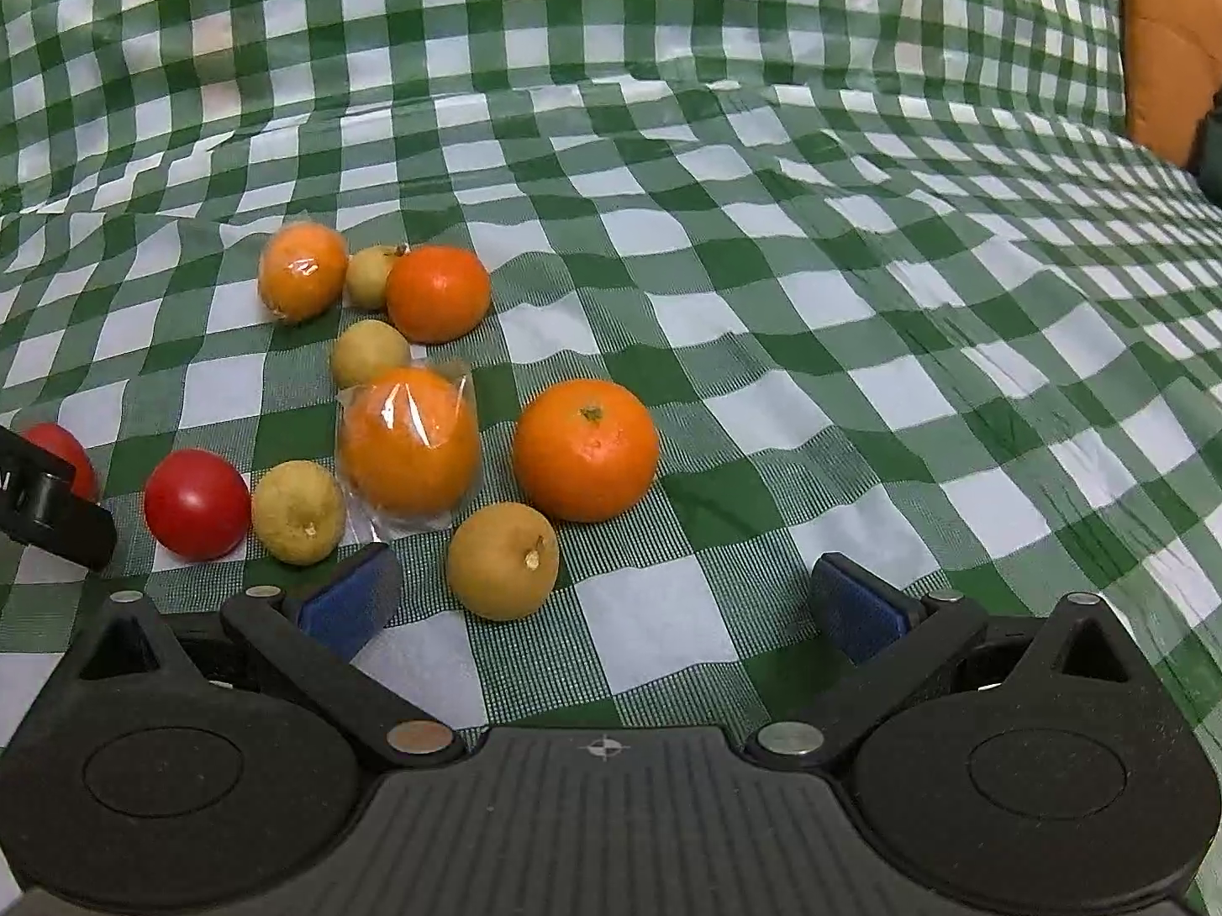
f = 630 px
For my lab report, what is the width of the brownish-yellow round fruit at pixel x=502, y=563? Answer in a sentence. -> A grasp on the brownish-yellow round fruit at pixel x=502, y=563 requires a jaw opening of about 25 mm.
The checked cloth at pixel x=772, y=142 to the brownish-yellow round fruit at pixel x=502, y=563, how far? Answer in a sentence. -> The distance separating the checked cloth at pixel x=772, y=142 and the brownish-yellow round fruit at pixel x=502, y=563 is roughly 327 mm.
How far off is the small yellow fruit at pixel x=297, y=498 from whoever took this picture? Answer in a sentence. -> From where the picture was taken, the small yellow fruit at pixel x=297, y=498 is about 142 mm away.
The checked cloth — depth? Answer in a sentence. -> The checked cloth lies at roughly 360 mm from the camera.
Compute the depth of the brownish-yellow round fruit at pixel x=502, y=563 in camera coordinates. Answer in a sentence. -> The depth of the brownish-yellow round fruit at pixel x=502, y=563 is 134 mm.
